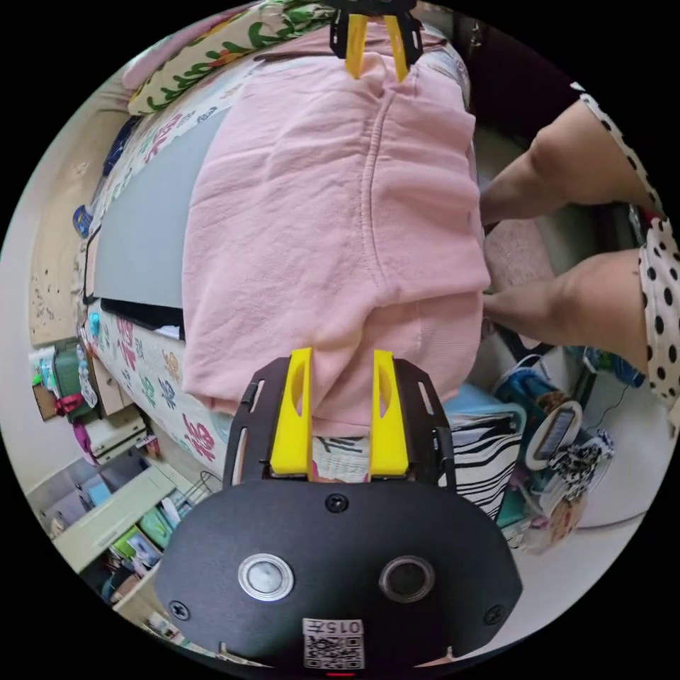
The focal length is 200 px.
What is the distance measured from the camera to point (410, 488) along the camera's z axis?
0.048 m
